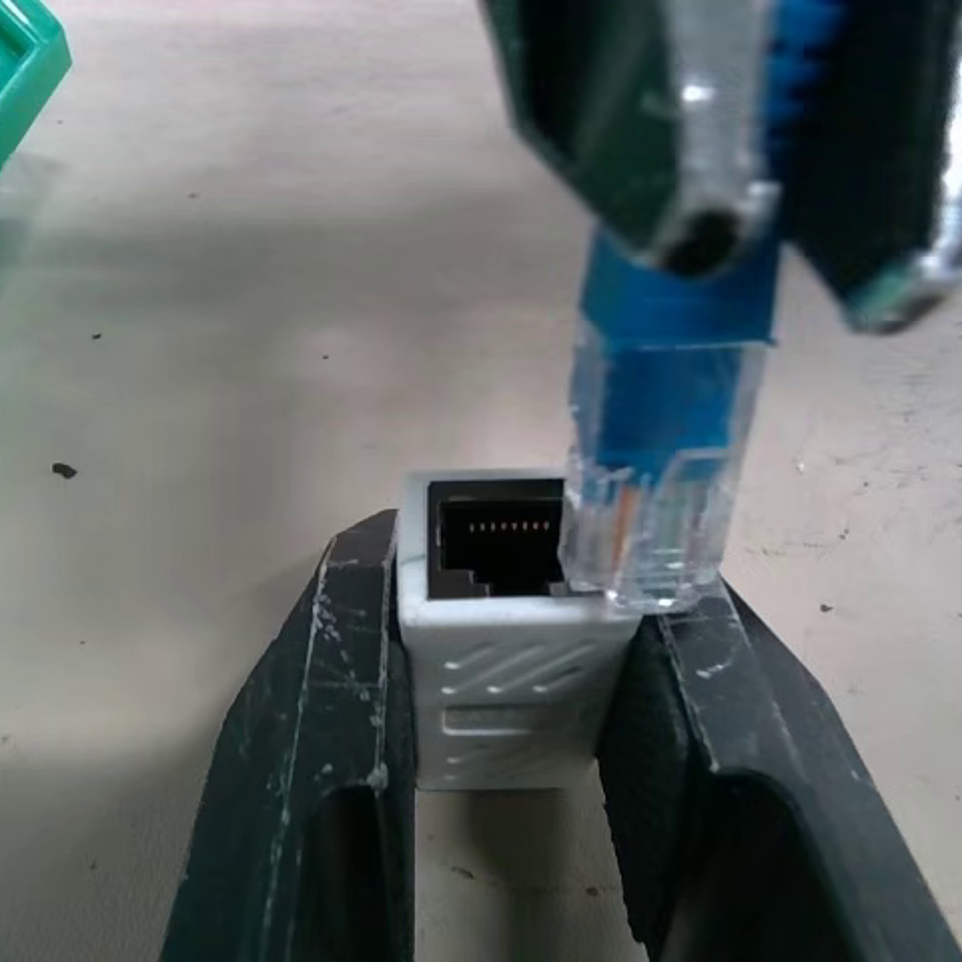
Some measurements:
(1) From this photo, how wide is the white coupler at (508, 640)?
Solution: 2.0 centimeters
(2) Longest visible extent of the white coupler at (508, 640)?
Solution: 3.4 centimeters
